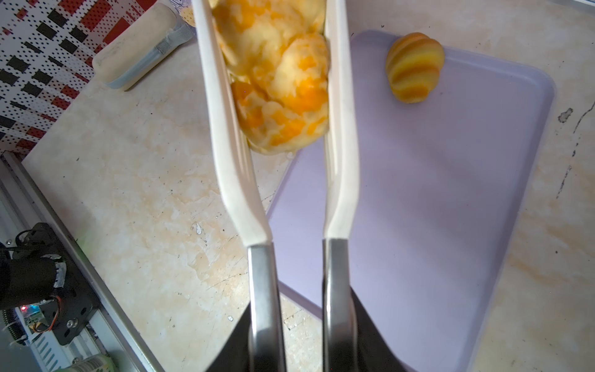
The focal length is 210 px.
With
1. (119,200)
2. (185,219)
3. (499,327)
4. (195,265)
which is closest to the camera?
(499,327)

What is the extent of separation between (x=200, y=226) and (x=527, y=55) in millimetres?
513

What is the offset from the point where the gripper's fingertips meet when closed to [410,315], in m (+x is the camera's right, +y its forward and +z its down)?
(0.125, 0.142, 0.092)

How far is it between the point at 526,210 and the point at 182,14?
23.72 inches

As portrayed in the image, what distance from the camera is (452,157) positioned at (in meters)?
0.266

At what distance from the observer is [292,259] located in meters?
0.277

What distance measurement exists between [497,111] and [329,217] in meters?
0.328

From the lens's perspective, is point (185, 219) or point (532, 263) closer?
point (532, 263)

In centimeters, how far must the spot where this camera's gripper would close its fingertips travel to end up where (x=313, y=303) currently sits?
18.9

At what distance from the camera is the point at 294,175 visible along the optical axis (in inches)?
11.93

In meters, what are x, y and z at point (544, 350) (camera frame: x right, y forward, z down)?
(0.247, 0.211, 0.161)

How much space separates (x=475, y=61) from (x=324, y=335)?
379 mm

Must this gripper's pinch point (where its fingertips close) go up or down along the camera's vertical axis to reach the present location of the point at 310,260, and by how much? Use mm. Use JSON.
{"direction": "down", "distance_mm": 46}

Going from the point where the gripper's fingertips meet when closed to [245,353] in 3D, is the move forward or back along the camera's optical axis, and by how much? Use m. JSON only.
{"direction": "back", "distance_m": 0.031}

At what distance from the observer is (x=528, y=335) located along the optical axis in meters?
0.216

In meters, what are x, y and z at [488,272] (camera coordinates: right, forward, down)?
(0.208, 0.231, 0.094)

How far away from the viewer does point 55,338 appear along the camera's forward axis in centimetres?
30.5

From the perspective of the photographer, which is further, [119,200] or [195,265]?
[119,200]

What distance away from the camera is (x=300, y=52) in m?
0.086

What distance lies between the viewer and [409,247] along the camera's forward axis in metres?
0.252

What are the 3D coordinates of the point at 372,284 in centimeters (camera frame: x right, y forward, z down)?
(8.5, 25.2, 11.6)

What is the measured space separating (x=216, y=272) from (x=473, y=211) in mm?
341

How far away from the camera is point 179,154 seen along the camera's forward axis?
354mm

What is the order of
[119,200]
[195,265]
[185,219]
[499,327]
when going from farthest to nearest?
1. [119,200]
2. [185,219]
3. [195,265]
4. [499,327]

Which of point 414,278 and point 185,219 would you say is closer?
point 414,278

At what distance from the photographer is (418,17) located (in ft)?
1.067

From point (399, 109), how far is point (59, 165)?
620mm
